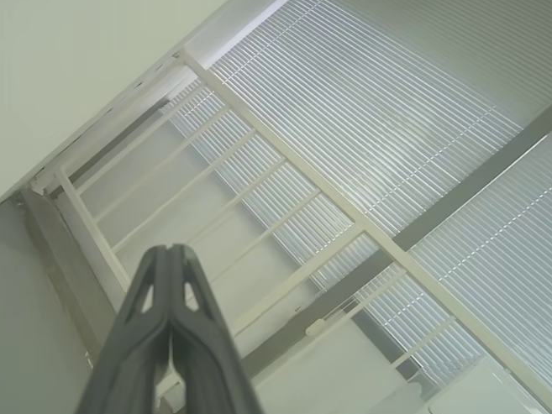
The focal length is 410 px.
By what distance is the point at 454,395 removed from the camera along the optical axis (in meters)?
0.50

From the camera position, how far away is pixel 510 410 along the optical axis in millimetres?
489

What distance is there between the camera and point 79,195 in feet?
4.72

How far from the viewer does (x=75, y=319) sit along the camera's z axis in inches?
51.03

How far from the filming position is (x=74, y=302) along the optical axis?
1.30 metres

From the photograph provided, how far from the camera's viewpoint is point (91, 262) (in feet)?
4.71

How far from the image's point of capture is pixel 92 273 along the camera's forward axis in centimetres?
142.5
